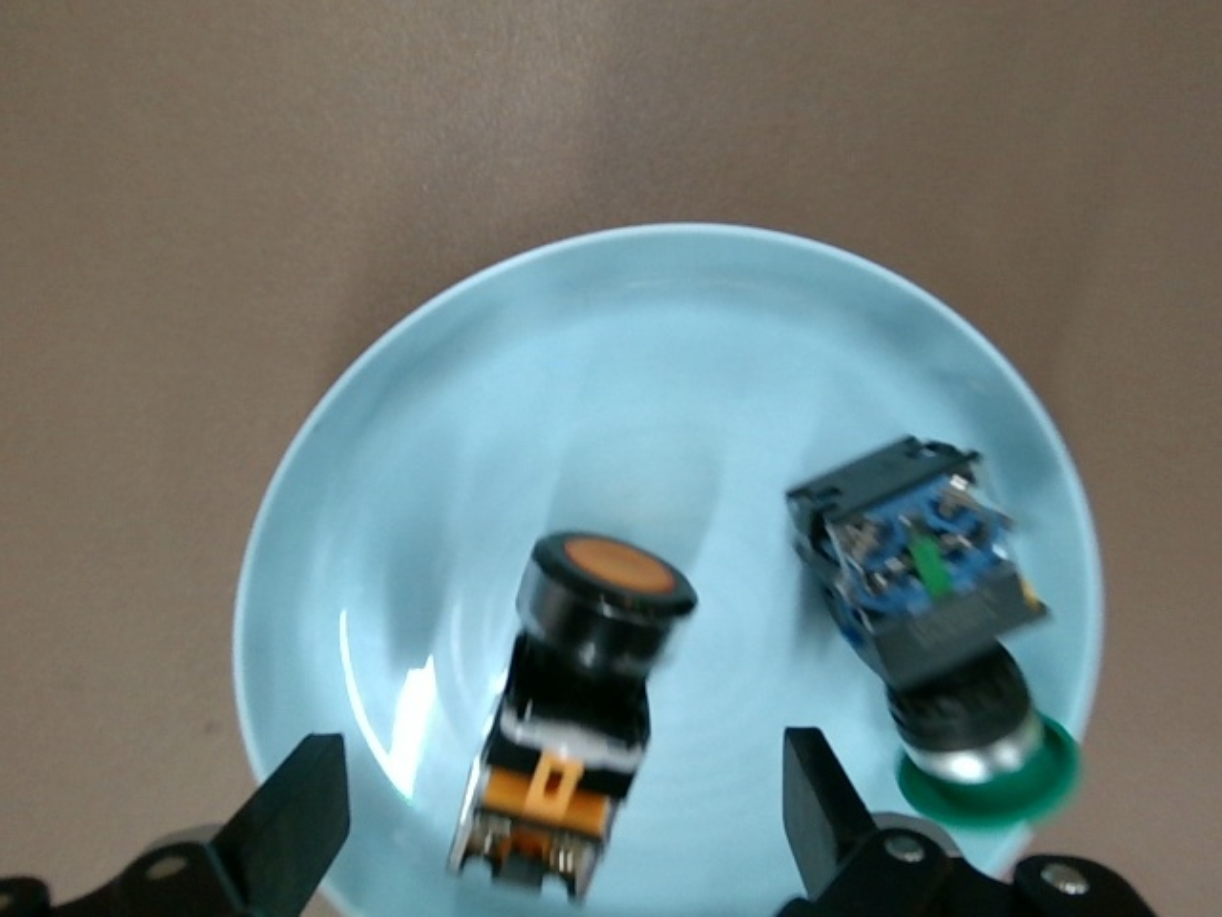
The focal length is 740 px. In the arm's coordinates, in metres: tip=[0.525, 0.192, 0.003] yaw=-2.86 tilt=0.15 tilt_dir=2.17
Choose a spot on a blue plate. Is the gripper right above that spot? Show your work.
Blue plate: at (638, 383)
Spot straight below the gripper: (570, 746)
Gap right in the image ≈ 0.018 m
Gap up in the image ≈ 0.079 m
Image right, in the arm's axes = (cos(yaw), sin(yaw)) = (cos(-2.86), sin(-2.86)) = (-0.961, -0.278)
Image up, in the arm's axes = (-sin(yaw), cos(yaw)) = (0.278, -0.961)
Move = gap right · image right + gap up · image up = 0.018 · (-0.961, -0.278) + 0.079 · (0.278, -0.961) = (0.005, -0.081) m
Target = tip + move = (0.525, 0.192) + (0.005, -0.081) = (0.530, 0.111) m
Length of the move = √(0.005² + (-0.081)²) = 0.081 m
Lined up (within 0.02 m)? 0.081 ≥ 0.02, so no
